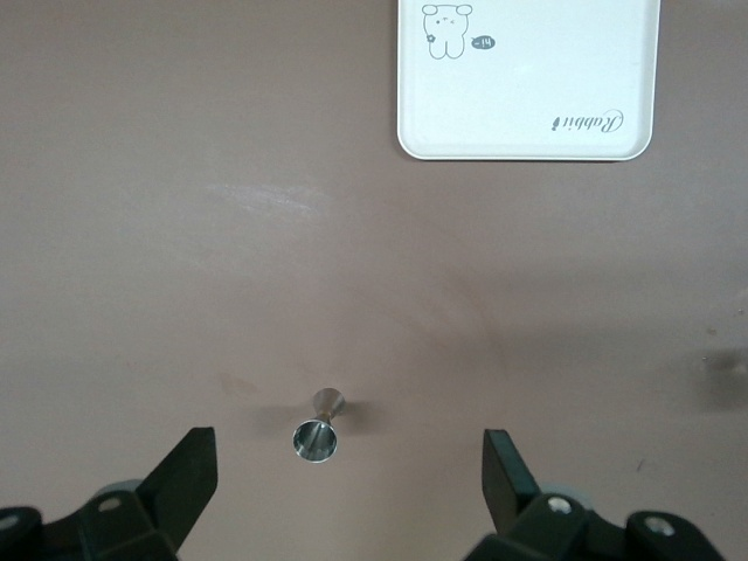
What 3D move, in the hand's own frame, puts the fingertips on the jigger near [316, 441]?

left by 5.7 cm, down by 13.5 cm, forward by 31.7 cm

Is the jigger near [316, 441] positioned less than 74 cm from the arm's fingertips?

yes

